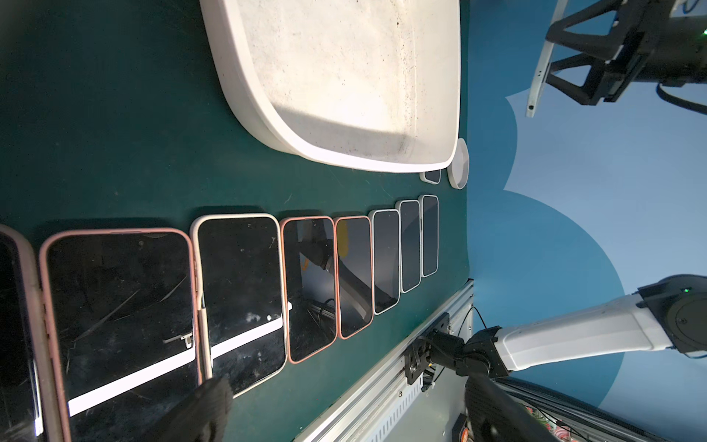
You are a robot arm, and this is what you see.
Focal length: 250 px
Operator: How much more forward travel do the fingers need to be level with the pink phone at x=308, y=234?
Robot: Around 0.180 meters forward.
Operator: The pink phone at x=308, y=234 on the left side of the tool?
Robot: Yep.
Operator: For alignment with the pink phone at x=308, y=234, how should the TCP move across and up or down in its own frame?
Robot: It's 0.045 meters left and 0.034 meters down.
